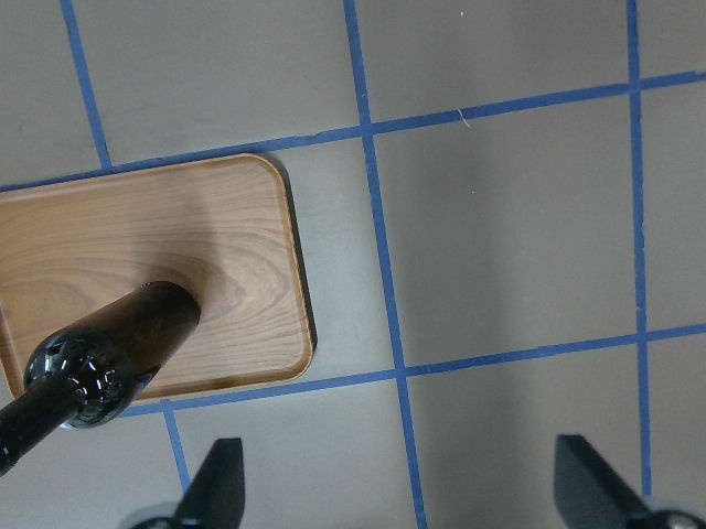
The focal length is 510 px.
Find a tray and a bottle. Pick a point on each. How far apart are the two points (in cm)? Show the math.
Tray: pixel (204, 226), depth ≈ 48.0 cm
Bottle: pixel (86, 371), depth ≈ 31.9 cm
Difference across the image ≈ 10.6 cm
Depth difference = 48.0 - 31.9 = 16.1 cm
Straight-line distance = sqrt(difference across the image^2 + depth difference^2) = sqrt(10.6^2 + 16.1^2) = 19.3 cm
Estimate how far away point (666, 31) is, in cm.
44.4
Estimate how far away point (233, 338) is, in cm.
50.3
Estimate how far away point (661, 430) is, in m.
0.524
